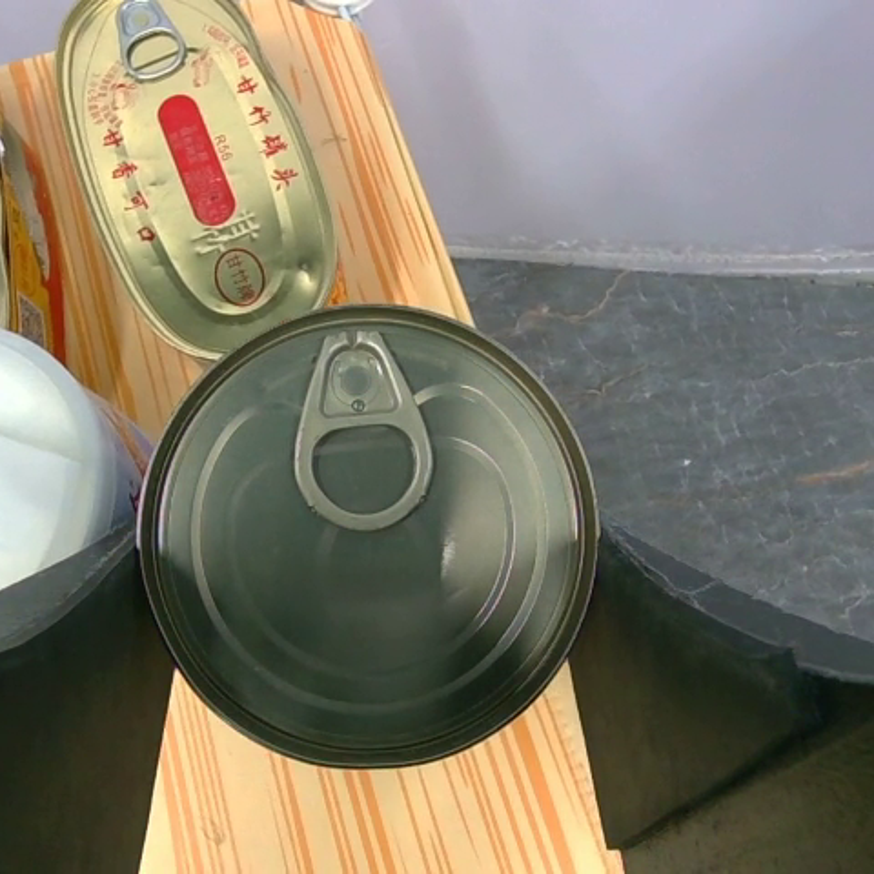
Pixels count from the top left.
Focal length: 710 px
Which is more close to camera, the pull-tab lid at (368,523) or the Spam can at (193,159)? the pull-tab lid
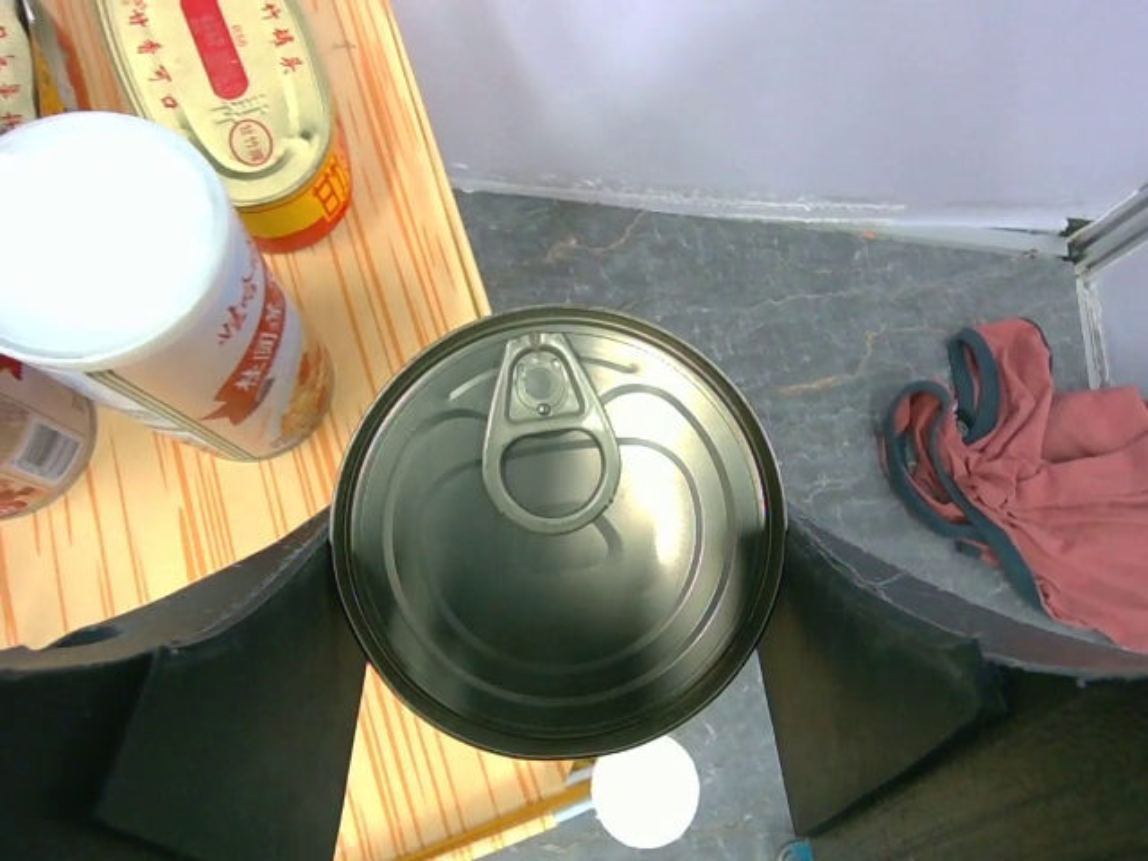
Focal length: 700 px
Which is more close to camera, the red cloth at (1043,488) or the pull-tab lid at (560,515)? the pull-tab lid
